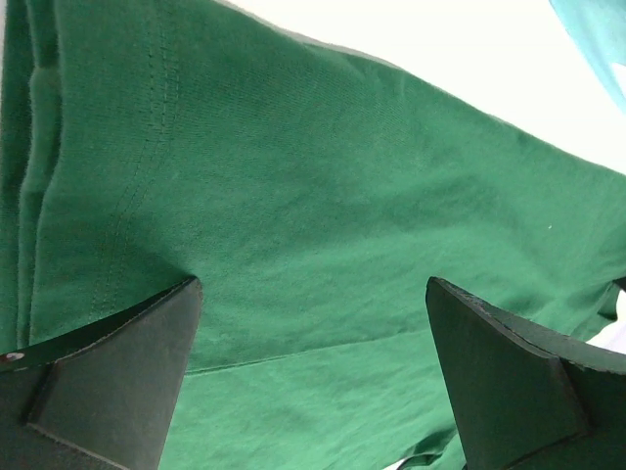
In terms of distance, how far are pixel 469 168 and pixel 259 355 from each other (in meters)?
0.14

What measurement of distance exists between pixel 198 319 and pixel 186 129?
0.242 feet

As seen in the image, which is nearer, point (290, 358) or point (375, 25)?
point (375, 25)

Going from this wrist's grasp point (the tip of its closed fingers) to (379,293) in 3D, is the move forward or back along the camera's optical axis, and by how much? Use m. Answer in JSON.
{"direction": "forward", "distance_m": 0.058}

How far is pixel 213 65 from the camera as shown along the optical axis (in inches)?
4.01

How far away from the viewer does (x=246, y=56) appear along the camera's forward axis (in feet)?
0.34

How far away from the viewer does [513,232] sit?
25.1cm

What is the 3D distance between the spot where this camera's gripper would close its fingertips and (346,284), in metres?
0.04

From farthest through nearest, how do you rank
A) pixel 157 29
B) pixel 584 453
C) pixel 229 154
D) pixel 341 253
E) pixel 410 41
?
1. pixel 341 253
2. pixel 410 41
3. pixel 229 154
4. pixel 157 29
5. pixel 584 453

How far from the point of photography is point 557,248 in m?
0.31

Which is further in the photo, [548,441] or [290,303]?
[290,303]

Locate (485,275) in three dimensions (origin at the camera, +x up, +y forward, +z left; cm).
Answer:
(-2.4, 26.5, -11.8)

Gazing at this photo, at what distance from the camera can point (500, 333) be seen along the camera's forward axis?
0.09m

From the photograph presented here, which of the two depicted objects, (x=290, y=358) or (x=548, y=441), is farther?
(x=290, y=358)

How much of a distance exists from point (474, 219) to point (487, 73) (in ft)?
0.26

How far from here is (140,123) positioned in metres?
0.10

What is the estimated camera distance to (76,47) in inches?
3.35

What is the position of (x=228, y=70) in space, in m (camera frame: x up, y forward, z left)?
(0.047, 0.105, 0.024)

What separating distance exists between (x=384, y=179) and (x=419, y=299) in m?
0.10

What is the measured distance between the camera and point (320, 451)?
0.28 m

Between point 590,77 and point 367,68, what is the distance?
0.15 meters

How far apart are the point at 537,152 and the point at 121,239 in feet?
0.71

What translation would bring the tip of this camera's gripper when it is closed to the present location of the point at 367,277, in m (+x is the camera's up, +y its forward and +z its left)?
(-0.001, 0.044, -0.028)

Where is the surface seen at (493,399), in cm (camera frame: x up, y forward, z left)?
(-3.9, 9.3, -4.3)

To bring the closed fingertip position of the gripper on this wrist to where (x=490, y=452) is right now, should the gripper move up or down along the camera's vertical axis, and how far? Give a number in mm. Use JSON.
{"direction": "down", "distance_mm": 36}

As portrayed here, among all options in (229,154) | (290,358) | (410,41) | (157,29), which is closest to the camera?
(157,29)

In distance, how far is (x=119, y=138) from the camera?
99mm
